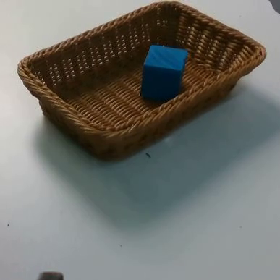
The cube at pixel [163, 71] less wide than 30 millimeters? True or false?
False.
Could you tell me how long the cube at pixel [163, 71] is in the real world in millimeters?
Roughly 73 millimeters.
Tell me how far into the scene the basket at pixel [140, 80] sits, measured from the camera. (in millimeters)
Roughly 642 millimeters.
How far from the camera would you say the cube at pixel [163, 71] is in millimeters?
Roughly 570 millimeters.
